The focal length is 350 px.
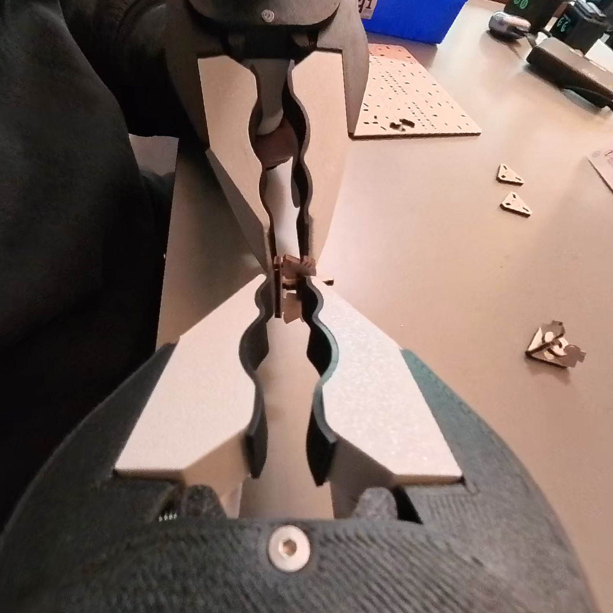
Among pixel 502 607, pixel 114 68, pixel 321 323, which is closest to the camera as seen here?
pixel 502 607

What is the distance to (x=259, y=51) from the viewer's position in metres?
0.169

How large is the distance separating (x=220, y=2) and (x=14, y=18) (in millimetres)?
120

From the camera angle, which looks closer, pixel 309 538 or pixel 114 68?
pixel 309 538

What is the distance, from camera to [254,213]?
0.153m

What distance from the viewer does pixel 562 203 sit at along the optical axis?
0.354m

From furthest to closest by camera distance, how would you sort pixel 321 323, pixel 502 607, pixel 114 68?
pixel 114 68 > pixel 321 323 > pixel 502 607

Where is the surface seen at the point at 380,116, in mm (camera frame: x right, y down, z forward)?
(73, -189, 354)

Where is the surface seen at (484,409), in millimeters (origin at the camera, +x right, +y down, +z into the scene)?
(103, 61, 208)

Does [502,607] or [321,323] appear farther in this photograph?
[321,323]

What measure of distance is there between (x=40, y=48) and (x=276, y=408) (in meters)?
0.235

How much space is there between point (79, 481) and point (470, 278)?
266mm

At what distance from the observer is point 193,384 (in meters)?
0.081

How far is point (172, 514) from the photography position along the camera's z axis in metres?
0.060

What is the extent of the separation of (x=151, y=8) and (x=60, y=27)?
0.064 m

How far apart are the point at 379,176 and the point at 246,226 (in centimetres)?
18.8

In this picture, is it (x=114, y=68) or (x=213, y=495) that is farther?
(x=114, y=68)

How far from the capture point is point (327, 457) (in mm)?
72

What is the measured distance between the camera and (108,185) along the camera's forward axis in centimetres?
20.3

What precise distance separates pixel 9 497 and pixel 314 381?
153 millimetres

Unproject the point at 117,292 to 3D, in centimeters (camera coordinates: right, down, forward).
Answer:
(-10.7, -0.8, 19.0)

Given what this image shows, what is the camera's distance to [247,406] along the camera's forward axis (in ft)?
0.248

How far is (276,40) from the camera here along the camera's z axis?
0.537ft
